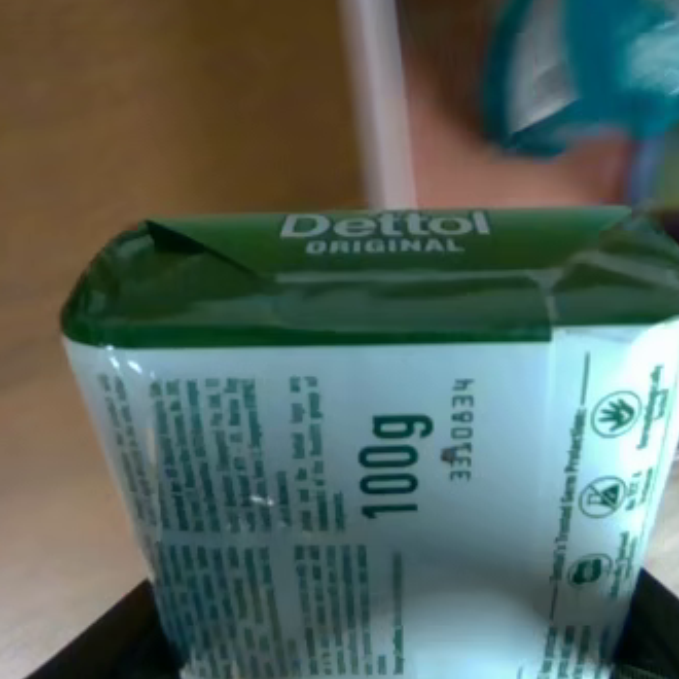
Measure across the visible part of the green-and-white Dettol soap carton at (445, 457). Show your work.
True size ≈ 5.1 cm
Edges: (110, 457), (671, 457)
Size in the image = 671 - 110 = 561 px
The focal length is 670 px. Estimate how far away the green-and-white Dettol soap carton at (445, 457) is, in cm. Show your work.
Depth = focal length · true size / size in the image = 670 · 5.1 / 561 = 6.1 cm
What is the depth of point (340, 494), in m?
0.062
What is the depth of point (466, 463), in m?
0.061
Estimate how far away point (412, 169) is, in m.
0.293
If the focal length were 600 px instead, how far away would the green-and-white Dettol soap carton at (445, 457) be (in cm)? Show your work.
Depth = focal length · true size / size in the image = 600 · 5.1 / 561 = 5.5 cm
